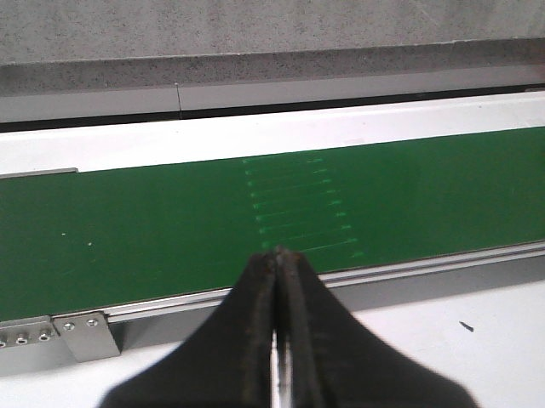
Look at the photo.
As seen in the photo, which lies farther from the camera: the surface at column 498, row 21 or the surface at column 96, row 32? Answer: the surface at column 498, row 21
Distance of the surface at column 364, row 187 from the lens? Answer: approximately 401 millimetres
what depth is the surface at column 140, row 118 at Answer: approximately 574 millimetres
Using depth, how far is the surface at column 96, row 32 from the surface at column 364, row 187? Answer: approximately 397 millimetres
